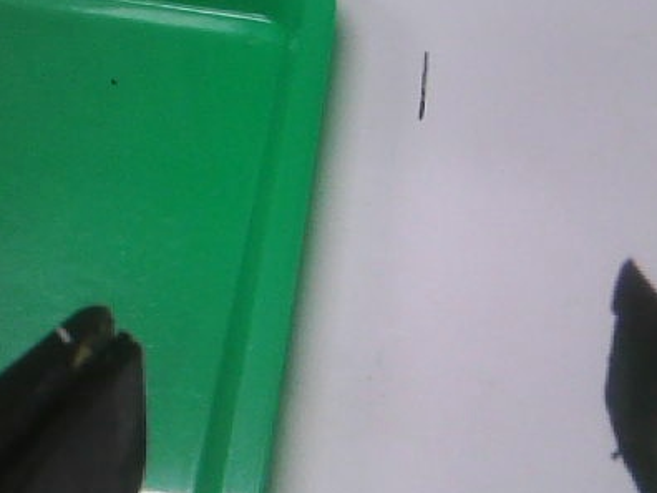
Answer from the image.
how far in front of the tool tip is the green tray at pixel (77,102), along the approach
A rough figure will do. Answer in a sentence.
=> In the pointing direction, the distance still to close between the jaws and the green tray is 241 mm.
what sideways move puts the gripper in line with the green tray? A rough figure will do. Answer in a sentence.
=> I need to move sideways to line up with the green tray, and the move is 125 mm left.
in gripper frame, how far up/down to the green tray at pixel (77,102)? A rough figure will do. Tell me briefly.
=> Go 40 mm down.
